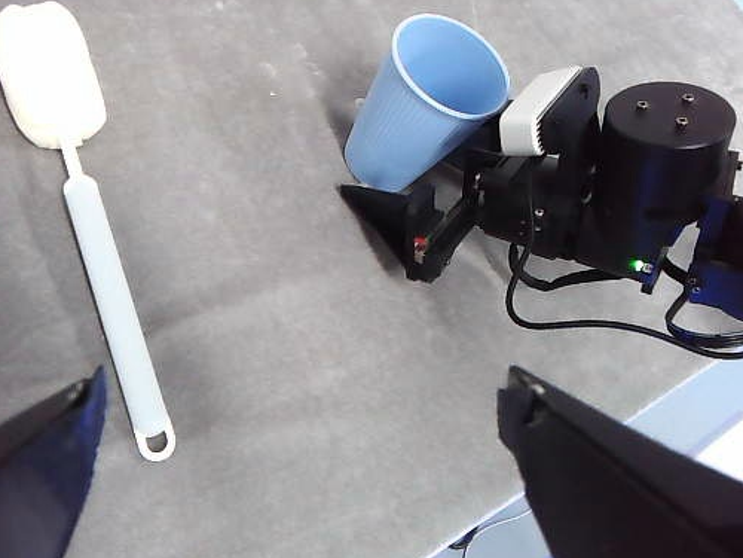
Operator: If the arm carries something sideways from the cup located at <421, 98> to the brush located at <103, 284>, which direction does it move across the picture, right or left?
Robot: left
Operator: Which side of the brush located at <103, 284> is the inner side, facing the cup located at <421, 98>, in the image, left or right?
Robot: right
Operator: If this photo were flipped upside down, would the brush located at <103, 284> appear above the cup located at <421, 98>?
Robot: yes
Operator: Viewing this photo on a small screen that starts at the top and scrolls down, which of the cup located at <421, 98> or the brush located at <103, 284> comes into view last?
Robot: the brush
